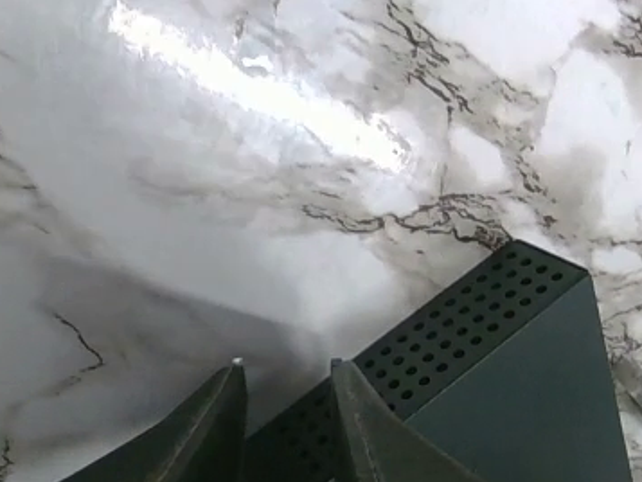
Would you say point x=272, y=133 lies more than 200 millimeters from where the camera is?
Answer:
no
If you measured from the camera, how much farther would point x=551, y=49 be than point x=159, y=160? No need to be exact.
Answer:
37 millimeters
I need to know which is nearer the camera, point x=554, y=87 or point x=191, y=187.
Answer:
point x=191, y=187
i need the depth for point x=85, y=135
No need to be exact.
Answer:
121 millimeters
How far would I have to move to get from point x=159, y=160 to point x=551, y=49 in a straight line? No need to be exact.
Answer:
95 millimeters
Is point x=263, y=72 less than 200 millimeters away from where the picture was taken?
Answer:
yes
